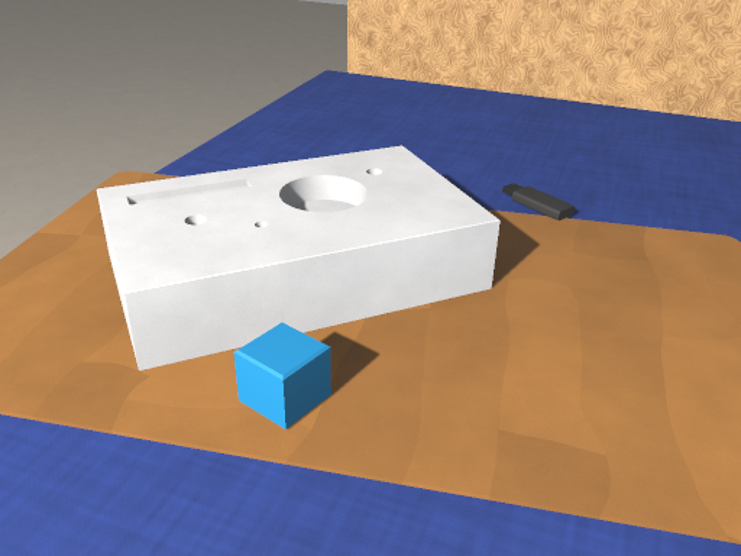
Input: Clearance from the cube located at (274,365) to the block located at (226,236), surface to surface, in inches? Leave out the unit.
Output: 1.0
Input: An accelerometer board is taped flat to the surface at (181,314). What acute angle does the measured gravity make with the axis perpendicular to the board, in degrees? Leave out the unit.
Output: 90
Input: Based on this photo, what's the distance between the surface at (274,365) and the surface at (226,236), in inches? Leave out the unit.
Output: 3.7
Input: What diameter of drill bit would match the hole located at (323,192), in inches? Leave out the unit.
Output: 2.0
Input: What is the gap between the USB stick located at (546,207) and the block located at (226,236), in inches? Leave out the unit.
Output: 3.0
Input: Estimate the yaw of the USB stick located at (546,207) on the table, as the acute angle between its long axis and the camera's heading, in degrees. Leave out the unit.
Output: 39
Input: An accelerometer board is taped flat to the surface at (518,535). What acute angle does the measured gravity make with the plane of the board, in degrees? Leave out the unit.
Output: 90
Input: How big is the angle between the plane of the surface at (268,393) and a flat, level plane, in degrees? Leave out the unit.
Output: 90
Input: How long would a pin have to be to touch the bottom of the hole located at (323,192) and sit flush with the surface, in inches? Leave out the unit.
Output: 0.6
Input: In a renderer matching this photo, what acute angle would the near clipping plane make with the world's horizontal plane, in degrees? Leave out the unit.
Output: 59
